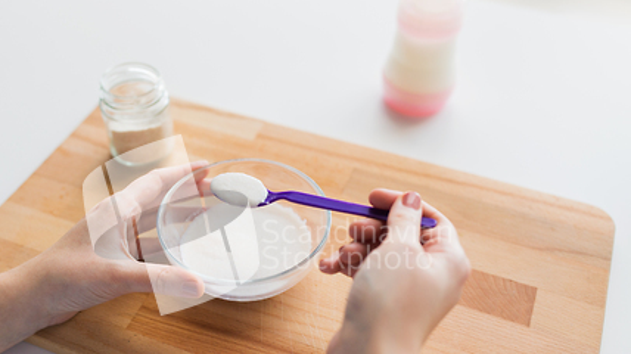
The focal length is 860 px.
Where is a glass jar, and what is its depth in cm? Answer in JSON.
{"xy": [136, 112], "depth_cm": 61.9}
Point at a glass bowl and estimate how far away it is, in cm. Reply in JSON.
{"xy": [204, 199], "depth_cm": 58.5}
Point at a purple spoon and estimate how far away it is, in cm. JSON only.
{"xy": [264, 196], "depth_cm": 54.6}
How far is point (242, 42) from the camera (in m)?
0.788
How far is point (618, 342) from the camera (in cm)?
53.1
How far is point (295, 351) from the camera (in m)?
0.516
